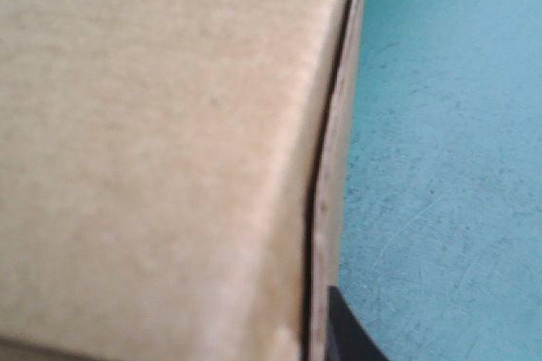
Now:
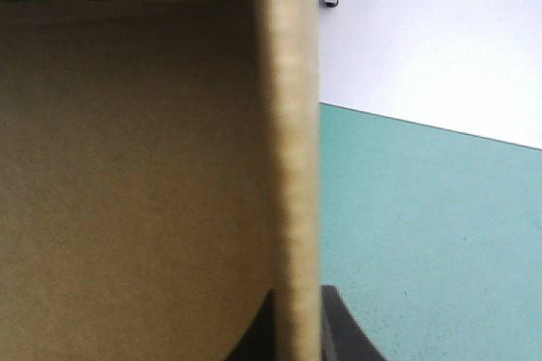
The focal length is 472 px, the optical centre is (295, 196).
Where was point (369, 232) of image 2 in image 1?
[537, 42]
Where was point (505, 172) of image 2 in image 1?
out of view
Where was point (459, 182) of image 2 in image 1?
out of view
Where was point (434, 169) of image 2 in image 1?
out of view
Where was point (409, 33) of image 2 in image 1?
out of view
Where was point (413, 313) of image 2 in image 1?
out of view
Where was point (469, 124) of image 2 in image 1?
out of view
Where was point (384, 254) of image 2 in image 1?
out of view
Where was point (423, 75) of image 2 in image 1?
out of view
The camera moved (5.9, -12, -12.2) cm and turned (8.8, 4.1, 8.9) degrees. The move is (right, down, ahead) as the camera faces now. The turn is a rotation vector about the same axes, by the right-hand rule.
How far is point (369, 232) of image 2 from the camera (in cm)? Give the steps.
In image 1: (537, 42)
Lens distortion: small
Without the rotation = (537, 42) rotated by (-8.8, -4.1, -8.9) degrees = (468, 92)
Disparity in y = 92 - 232 = -140 px
Pixels from centre = 92 - 196 = -104 px
Depth = (focal length · move down - pixels from centre · move ahead) / disparity = (472 · (-12) - (-104) · (-12.2)) / (-140) = (-5664 - 1268.8) / (-140) = -6932.8 / (-140) = 49.5 cm
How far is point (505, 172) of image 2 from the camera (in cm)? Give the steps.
In image 1: out of view, so can't triangulate
Depth ≈ 53.7 cm
